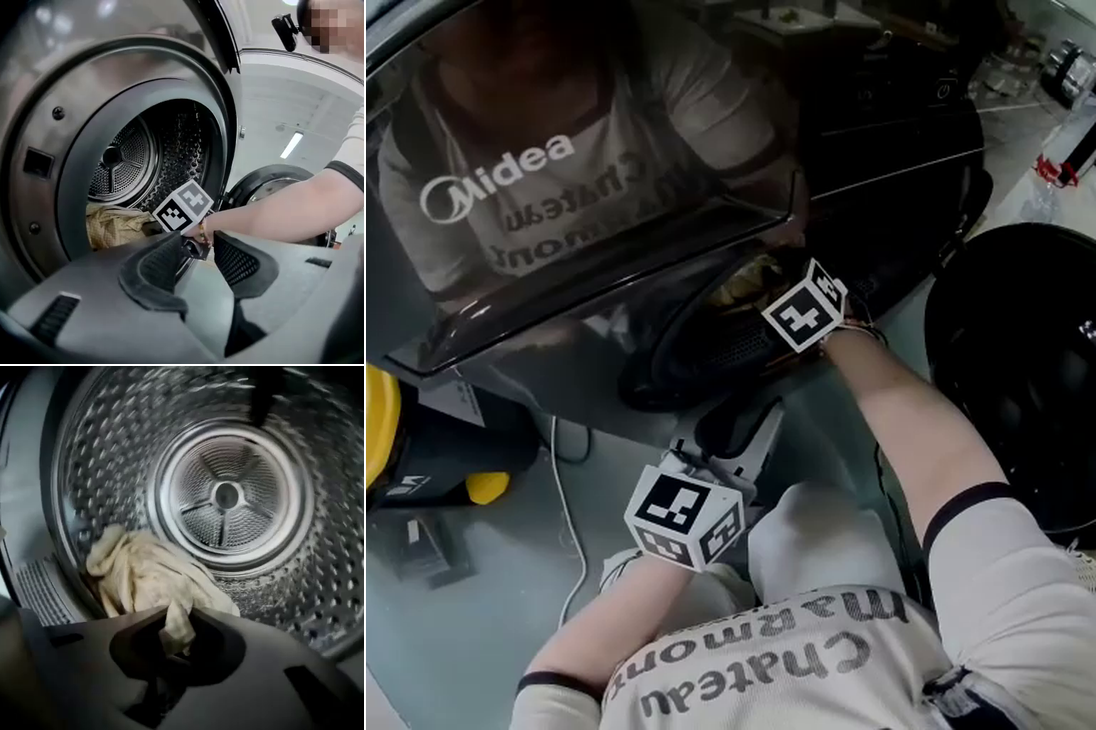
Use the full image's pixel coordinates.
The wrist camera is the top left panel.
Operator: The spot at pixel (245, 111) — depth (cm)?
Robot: 190.5 cm
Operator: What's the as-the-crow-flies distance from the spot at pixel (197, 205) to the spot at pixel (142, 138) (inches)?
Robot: 22.3 in
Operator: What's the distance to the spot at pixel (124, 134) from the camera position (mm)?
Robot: 528 mm
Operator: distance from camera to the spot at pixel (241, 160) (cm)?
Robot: 431.0 cm
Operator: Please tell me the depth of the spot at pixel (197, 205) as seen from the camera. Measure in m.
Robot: 0.191 m
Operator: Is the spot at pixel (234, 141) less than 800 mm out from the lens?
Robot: yes
